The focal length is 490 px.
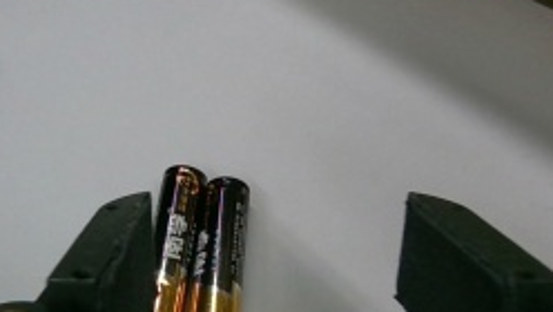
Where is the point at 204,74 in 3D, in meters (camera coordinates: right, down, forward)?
(-0.028, -0.031, 0.187)

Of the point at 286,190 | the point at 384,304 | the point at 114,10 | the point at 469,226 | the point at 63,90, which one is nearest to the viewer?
the point at 469,226

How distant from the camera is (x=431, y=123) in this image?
173 mm

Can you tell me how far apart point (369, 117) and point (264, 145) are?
0.038 metres

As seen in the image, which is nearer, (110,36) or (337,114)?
(337,114)

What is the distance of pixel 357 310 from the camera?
0.136 m

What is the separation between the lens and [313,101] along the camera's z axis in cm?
17.9

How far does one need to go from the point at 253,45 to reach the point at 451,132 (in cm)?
8.1

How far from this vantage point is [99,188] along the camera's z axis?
15.9 cm

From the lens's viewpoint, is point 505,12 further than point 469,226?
Yes

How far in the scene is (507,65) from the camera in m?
0.188

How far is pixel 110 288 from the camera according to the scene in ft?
0.224

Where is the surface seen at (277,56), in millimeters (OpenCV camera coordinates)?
(0, -38, 192)

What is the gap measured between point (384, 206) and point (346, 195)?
0.012m

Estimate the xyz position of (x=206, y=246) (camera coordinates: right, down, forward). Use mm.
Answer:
(-20, 26, 134)

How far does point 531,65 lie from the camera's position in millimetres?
187

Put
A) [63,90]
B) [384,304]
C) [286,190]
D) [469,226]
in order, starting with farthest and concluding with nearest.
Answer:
1. [63,90]
2. [286,190]
3. [384,304]
4. [469,226]

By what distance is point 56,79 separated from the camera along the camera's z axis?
18.8cm

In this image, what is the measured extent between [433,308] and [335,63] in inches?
4.70

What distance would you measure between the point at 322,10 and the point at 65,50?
0.107 metres

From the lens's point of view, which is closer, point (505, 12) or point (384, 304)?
point (384, 304)

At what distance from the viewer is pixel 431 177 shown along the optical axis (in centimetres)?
16.1

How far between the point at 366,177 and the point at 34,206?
111mm
